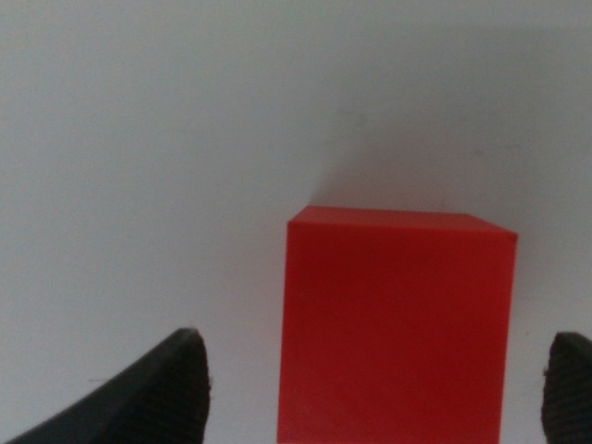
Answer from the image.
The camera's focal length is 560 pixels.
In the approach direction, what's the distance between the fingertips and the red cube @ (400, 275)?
1.4 centimetres
